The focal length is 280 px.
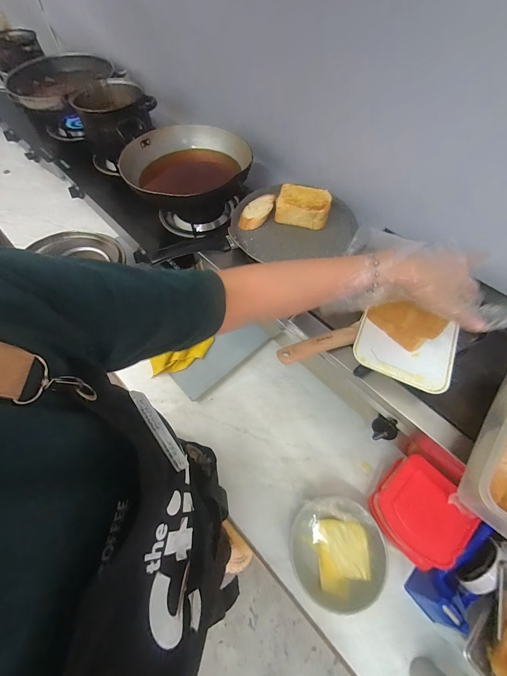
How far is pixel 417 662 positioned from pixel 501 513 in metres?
0.319

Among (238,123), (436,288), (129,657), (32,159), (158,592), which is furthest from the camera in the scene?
(238,123)

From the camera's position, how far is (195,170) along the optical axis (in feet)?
2.545

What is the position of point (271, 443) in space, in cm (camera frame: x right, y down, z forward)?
(3.8, 21.9, 58.3)

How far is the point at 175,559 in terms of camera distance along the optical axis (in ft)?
0.746

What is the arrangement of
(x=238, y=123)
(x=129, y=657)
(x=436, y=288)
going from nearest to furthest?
1. (x=129, y=657)
2. (x=436, y=288)
3. (x=238, y=123)

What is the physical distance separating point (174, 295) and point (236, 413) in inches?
16.30

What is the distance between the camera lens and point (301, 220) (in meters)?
0.621

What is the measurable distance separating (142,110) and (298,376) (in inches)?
32.95

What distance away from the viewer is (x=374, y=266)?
0.312m

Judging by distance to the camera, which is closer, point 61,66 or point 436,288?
point 436,288

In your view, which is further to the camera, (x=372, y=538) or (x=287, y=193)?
(x=287, y=193)

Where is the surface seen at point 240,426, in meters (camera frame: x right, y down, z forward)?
(-0.028, 0.190, 0.602)

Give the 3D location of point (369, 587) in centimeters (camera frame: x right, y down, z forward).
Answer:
(17.8, 38.1, 43.1)

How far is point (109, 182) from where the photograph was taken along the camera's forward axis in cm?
100.0

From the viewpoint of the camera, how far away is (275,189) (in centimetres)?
67.4

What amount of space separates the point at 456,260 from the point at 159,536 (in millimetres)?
416

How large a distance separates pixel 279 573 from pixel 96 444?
0.460m

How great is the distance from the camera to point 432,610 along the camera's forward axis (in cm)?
42.8

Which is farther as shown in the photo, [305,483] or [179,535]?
[305,483]

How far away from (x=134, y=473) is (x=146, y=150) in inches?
32.15

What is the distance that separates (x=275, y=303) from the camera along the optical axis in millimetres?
326

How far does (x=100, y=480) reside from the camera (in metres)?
0.183
